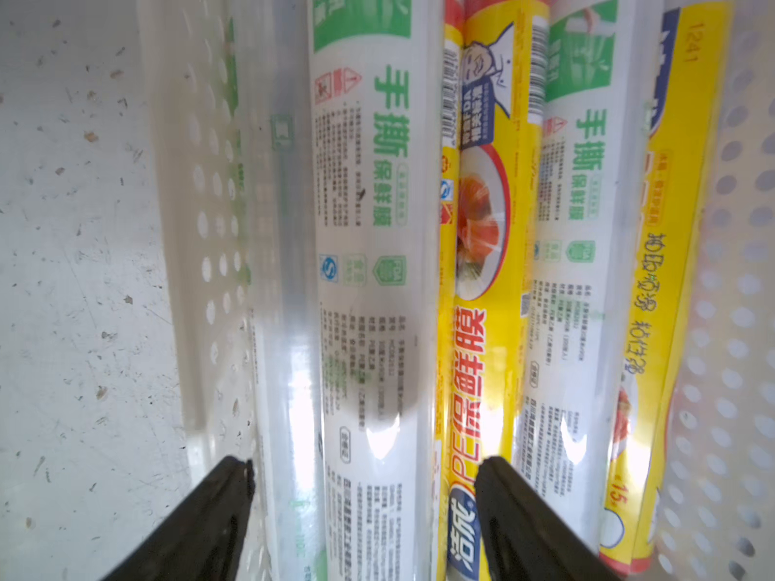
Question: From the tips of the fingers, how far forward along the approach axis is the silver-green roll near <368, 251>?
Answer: 3.8 centimeters

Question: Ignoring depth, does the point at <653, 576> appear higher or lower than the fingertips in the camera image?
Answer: lower

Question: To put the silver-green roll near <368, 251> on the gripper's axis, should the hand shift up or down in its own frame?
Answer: up

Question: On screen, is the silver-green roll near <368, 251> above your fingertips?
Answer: yes

